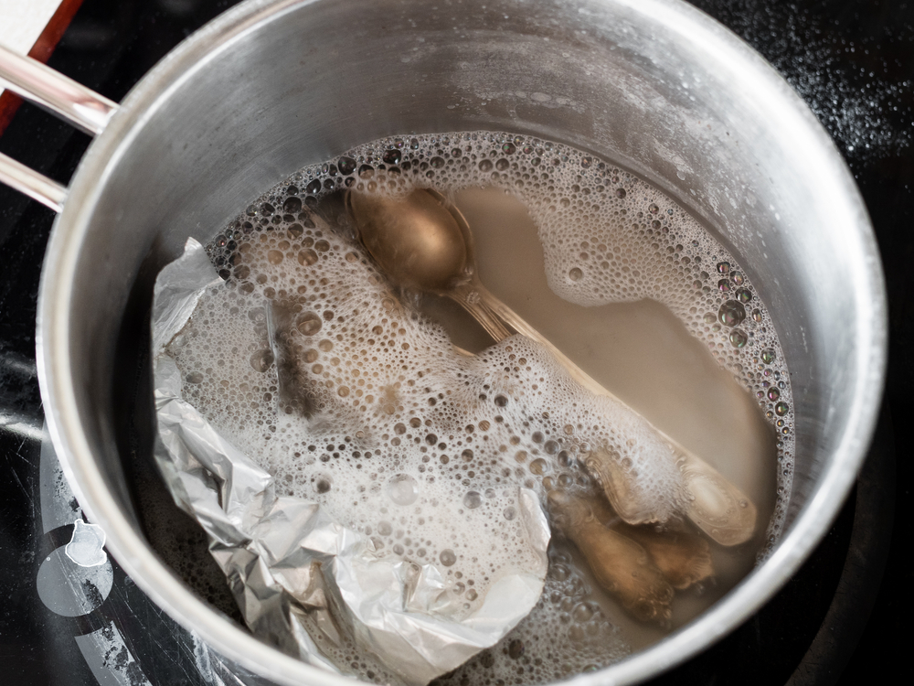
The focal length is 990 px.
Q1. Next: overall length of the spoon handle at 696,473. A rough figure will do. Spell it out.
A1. Ten centimetres

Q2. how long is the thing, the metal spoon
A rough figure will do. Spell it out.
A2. Fifteen centimetres

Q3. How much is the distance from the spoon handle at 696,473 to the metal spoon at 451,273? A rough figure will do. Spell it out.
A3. Nine centimetres

